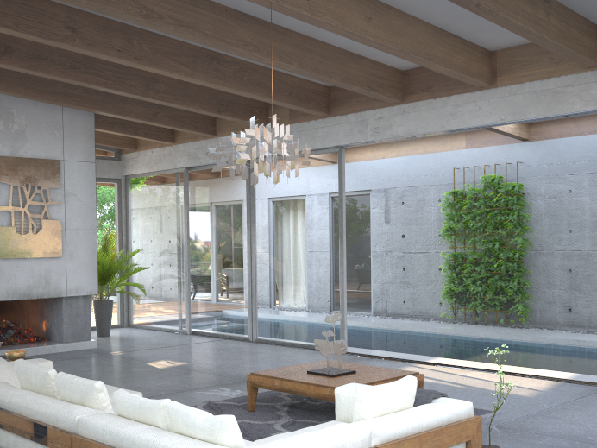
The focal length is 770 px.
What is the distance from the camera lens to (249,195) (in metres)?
11.5

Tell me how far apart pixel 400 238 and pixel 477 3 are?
8.76 metres

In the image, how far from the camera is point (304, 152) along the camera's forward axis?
6107mm

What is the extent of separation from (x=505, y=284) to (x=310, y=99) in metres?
5.12

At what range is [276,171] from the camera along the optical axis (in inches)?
231

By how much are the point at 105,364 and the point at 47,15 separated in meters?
4.23

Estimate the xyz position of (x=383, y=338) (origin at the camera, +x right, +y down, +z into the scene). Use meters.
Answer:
(1.34, 1.82, 12.11)

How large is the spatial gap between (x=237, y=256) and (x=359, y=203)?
445cm

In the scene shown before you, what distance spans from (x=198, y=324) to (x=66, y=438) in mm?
8180

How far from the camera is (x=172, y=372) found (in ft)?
28.5

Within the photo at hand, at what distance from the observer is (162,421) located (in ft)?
12.9

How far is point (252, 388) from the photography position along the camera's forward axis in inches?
258

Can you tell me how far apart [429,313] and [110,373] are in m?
7.17

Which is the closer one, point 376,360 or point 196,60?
point 196,60

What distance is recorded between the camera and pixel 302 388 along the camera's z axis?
611cm

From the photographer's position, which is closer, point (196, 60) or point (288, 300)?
point (196, 60)

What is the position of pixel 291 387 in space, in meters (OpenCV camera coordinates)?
(-0.06, 1.33, 6.20)

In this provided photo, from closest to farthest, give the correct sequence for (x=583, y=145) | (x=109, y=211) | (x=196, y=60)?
(x=196, y=60) → (x=583, y=145) → (x=109, y=211)

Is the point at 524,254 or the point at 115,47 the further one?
the point at 524,254

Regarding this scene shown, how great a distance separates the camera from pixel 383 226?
49.0 ft

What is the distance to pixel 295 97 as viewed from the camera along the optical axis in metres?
9.71

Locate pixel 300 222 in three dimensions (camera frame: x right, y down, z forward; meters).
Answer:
(0.03, -0.02, 10.75)

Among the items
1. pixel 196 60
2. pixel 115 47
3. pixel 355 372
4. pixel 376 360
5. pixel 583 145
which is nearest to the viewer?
pixel 355 372
